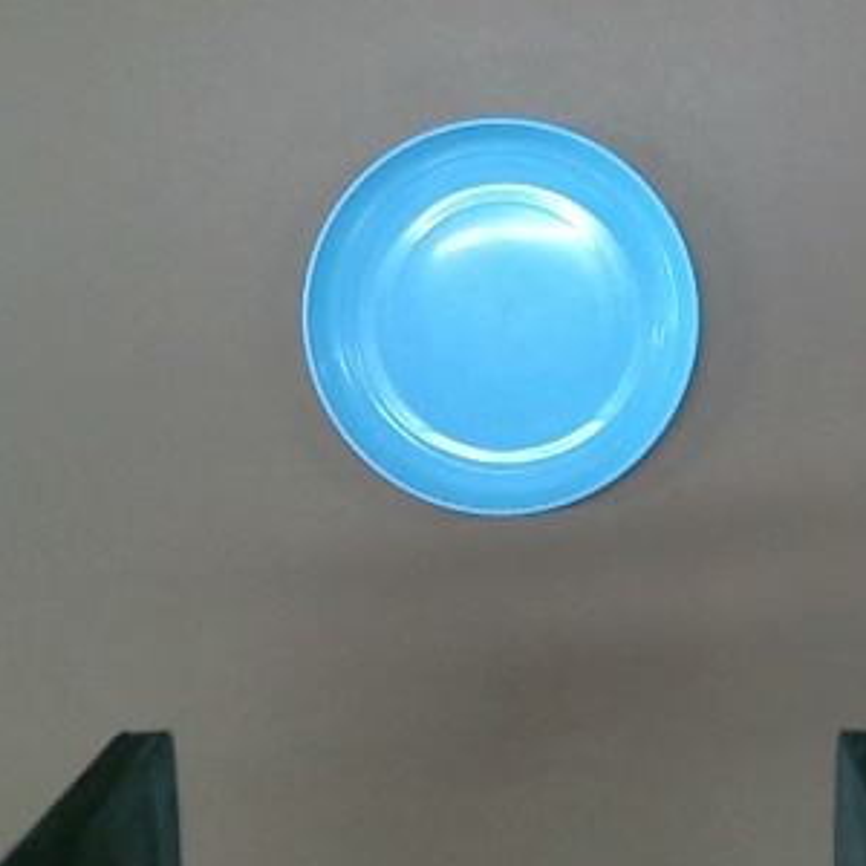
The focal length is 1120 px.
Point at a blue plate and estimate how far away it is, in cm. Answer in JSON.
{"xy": [500, 313], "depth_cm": 57.5}
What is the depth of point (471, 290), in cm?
57.5
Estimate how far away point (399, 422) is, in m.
0.575
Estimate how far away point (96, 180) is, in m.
0.585
